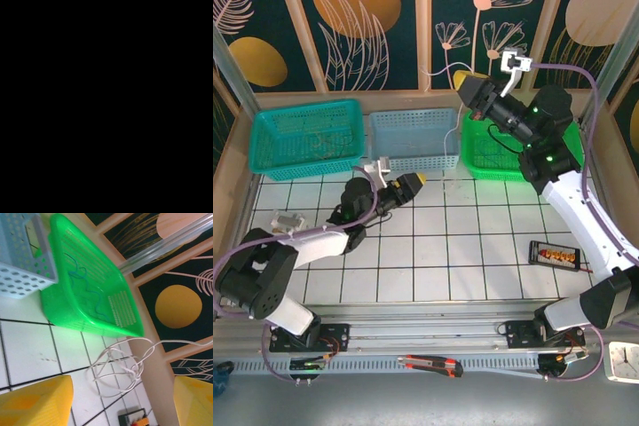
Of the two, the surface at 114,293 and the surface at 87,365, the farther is the surface at 114,293.
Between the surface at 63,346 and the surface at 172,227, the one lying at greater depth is the surface at 172,227.
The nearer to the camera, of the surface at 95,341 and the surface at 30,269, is the surface at 30,269.
